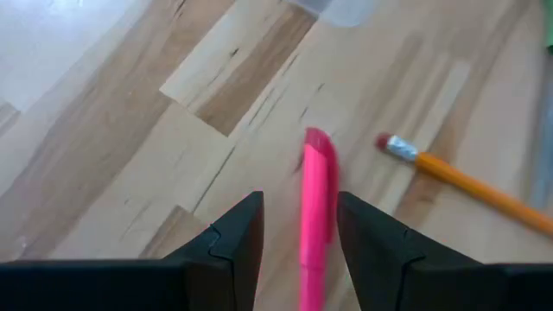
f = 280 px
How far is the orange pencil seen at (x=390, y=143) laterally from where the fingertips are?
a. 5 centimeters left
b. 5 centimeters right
b. 5 centimeters right
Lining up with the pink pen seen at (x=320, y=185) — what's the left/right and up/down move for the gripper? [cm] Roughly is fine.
1 centimeter right, then 0 centimeters up
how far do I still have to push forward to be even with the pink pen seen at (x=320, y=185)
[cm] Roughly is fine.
2 centimeters
